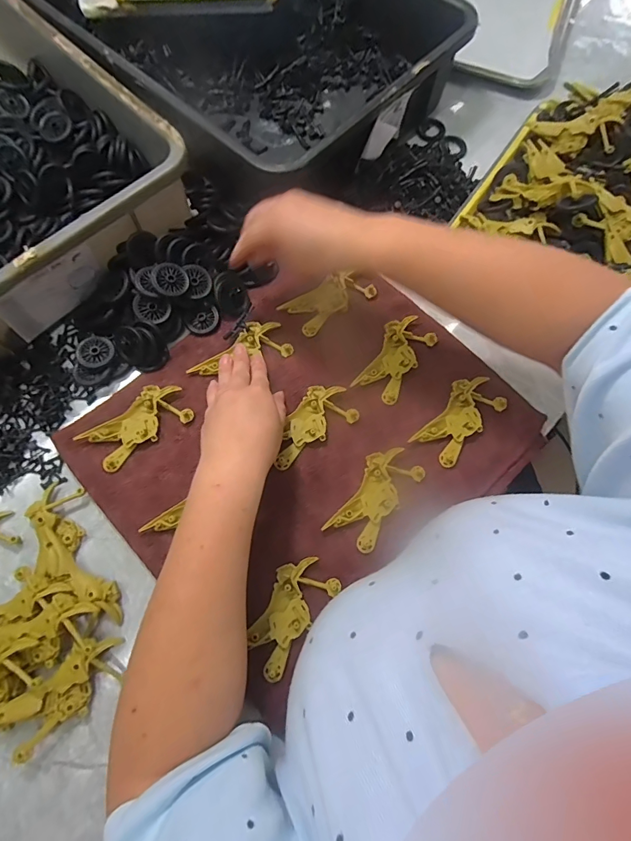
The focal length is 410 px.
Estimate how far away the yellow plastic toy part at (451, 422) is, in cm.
41.7
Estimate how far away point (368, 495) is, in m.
0.39
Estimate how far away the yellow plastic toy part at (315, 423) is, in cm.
41.2
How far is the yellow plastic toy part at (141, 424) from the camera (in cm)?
40.8
